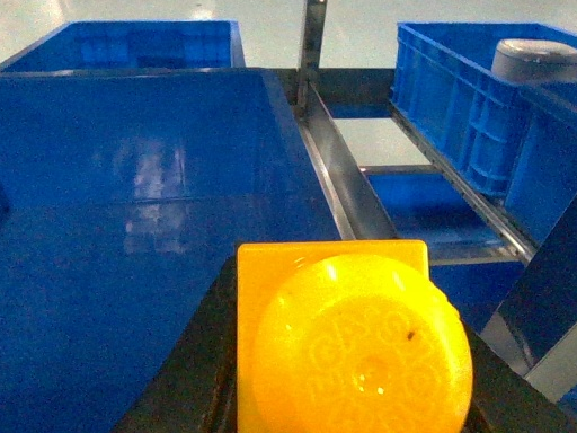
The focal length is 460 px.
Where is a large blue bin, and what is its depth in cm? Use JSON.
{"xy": [82, 44], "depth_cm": 90.5}
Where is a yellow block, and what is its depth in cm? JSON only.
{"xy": [353, 345], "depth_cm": 6.1}
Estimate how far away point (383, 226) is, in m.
0.528
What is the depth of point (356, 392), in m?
0.064
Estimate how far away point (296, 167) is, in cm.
34.3
